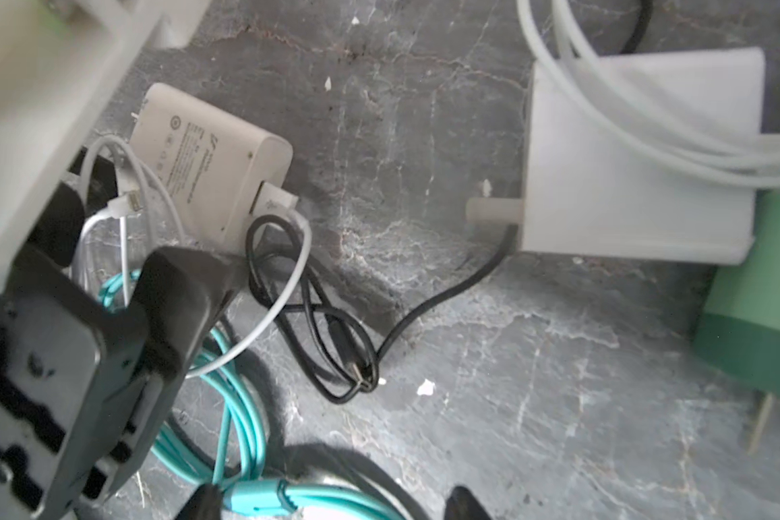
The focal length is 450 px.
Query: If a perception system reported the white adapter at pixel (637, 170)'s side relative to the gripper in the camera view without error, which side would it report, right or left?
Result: right
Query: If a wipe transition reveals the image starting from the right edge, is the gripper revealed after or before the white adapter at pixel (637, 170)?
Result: after
